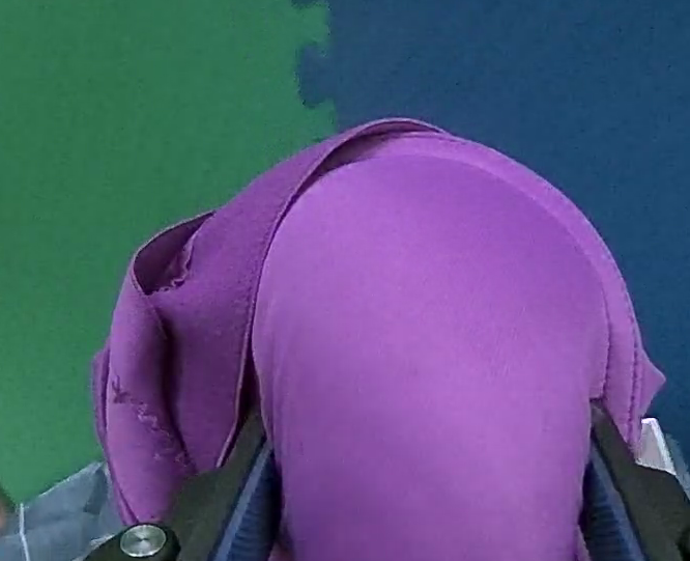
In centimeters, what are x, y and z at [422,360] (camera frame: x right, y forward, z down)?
(1.1, 9.2, 1.2)

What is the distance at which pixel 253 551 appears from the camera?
92 millimetres

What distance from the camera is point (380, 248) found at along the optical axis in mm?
100

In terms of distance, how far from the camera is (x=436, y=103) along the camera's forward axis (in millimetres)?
403

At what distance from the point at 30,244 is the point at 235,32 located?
278 millimetres

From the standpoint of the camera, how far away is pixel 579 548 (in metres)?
0.097

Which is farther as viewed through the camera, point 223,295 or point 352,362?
point 223,295

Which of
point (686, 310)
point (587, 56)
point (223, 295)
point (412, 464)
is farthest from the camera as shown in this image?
point (686, 310)

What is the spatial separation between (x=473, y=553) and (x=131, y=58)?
42.3cm

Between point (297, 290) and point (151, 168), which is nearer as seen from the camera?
point (297, 290)

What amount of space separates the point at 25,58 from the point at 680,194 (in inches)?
19.80

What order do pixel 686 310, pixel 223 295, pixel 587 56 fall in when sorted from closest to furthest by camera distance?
pixel 223 295, pixel 587 56, pixel 686 310

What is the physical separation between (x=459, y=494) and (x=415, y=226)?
1.66 inches

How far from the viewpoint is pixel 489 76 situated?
1.264 ft

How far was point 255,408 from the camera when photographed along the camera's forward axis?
4.42 inches

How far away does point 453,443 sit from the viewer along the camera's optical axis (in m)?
0.089

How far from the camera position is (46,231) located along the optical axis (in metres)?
0.515

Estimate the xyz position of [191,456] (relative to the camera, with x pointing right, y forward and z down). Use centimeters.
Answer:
(-3.3, 12.9, 3.7)

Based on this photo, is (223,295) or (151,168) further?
(151,168)

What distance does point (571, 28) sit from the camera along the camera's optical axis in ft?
1.169

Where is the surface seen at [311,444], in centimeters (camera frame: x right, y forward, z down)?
(-0.6, 9.7, 2.5)

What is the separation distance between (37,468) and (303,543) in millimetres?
689
